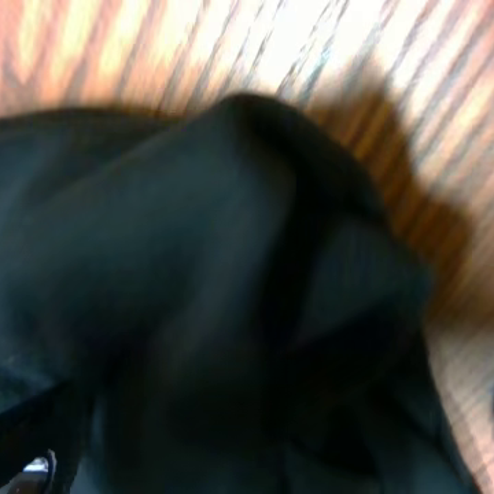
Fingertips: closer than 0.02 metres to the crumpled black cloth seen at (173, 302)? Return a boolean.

false

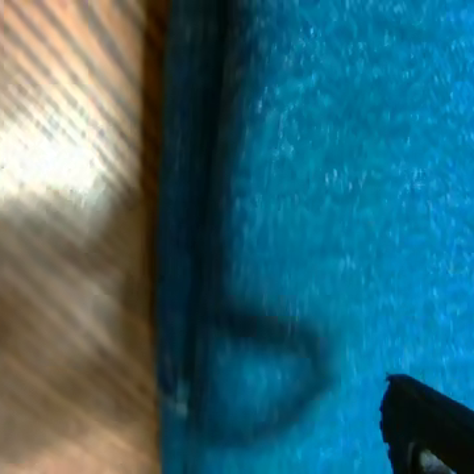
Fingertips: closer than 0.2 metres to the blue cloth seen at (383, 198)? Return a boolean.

true

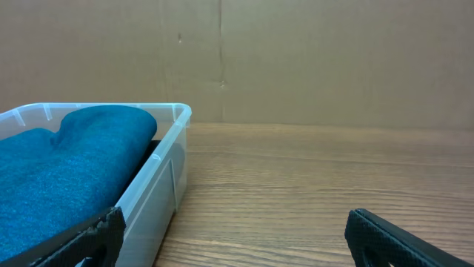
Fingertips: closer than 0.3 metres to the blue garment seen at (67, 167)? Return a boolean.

true

